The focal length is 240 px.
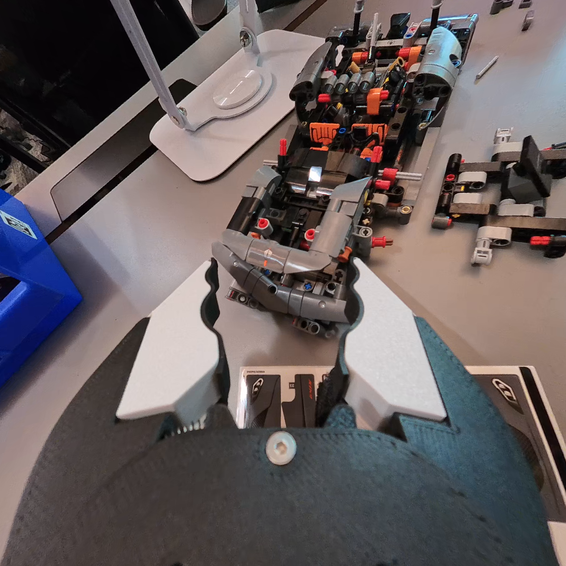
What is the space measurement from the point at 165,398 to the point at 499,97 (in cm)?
28.8

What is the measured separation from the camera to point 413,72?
16.4 centimetres

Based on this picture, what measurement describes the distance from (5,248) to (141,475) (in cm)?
26.1

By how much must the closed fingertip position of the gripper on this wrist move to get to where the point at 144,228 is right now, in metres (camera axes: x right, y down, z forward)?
(-0.145, -0.042, 0.097)

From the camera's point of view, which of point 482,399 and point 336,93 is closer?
point 482,399

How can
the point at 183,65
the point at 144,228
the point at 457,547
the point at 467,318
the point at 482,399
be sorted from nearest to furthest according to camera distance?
the point at 457,547 < the point at 482,399 < the point at 467,318 < the point at 144,228 < the point at 183,65

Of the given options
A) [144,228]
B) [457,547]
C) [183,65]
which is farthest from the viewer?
[183,65]

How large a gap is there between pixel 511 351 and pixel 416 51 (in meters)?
0.231

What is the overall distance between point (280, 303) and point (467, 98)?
0.745 ft

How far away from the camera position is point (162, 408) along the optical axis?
2.37 inches

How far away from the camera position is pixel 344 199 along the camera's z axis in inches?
4.96

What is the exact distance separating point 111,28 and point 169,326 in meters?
0.897

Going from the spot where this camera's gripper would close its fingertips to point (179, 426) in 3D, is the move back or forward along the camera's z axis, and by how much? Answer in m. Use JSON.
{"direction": "back", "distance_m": 0.088}

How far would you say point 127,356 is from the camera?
0.073m

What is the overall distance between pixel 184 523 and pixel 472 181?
0.208m

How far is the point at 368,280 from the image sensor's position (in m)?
0.109

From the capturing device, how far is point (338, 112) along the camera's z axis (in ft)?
0.554

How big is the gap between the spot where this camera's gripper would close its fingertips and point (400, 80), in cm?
16.3

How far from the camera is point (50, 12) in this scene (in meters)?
0.504

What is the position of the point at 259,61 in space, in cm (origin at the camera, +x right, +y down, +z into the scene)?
(-3.0, -28.0, 30.0)

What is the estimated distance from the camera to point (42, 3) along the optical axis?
1.599ft

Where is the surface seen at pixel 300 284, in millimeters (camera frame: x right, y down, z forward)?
(10, 1, 141)

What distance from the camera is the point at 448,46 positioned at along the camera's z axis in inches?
6.06

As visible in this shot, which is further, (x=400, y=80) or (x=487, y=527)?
(x=400, y=80)

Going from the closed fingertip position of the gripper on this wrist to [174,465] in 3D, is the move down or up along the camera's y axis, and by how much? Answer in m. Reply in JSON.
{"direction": "down", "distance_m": 0.051}

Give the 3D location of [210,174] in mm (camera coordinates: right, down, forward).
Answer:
(-74, -112, 244)

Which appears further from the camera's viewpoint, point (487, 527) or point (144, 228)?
point (144, 228)
